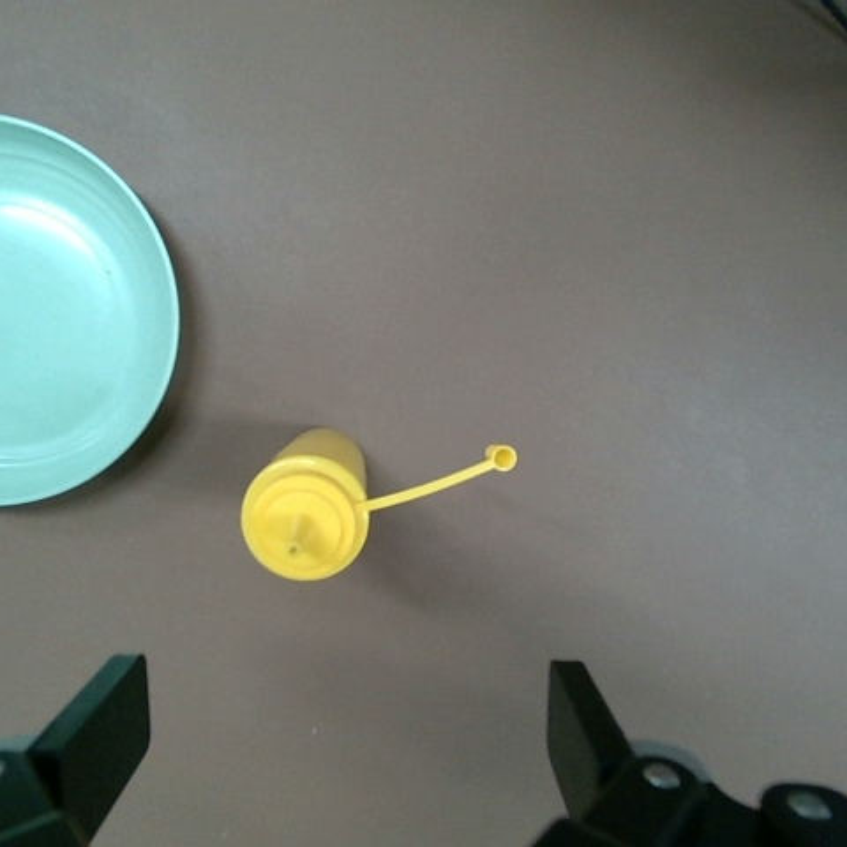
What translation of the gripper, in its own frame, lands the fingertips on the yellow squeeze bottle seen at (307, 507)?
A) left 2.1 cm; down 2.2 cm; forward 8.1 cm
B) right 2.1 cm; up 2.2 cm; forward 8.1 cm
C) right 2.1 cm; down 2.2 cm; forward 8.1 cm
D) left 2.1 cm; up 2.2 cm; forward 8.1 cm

D

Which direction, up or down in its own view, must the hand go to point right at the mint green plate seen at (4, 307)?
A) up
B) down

A

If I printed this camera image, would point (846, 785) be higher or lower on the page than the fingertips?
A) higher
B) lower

B

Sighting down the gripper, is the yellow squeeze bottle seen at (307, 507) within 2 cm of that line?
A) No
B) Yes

A

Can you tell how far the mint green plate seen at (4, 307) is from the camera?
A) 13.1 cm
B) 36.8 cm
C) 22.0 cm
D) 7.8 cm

B

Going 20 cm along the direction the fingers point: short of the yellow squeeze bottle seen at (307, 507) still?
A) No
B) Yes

A

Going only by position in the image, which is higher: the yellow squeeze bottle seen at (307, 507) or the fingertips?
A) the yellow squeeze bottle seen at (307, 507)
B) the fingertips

A

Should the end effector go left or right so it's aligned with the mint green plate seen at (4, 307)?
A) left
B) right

A

